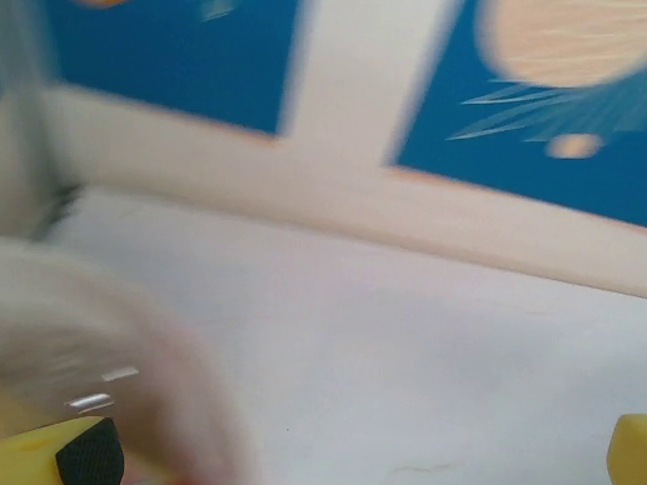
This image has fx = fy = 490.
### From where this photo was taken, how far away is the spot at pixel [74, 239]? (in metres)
0.582 metres

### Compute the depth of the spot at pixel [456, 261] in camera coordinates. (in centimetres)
67.7 centimetres

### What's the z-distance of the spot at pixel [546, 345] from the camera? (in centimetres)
61.8 centimetres

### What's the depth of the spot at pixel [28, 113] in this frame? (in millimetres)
549 millimetres

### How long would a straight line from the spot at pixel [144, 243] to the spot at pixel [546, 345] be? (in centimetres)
51.9 centimetres

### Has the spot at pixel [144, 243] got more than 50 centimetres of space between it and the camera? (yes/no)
yes

